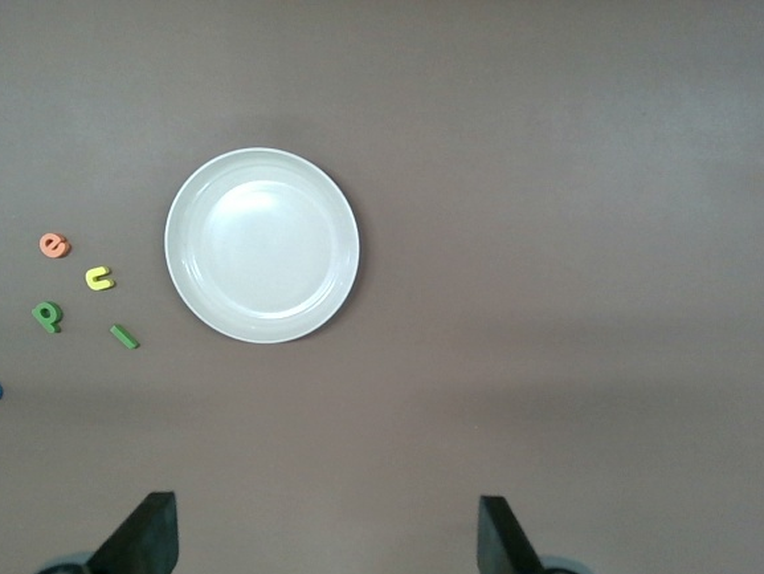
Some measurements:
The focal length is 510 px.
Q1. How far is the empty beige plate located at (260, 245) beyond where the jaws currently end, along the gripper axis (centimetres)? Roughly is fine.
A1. 39 centimetres

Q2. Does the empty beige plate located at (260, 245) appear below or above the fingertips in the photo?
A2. above

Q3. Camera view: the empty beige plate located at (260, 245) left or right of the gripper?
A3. left

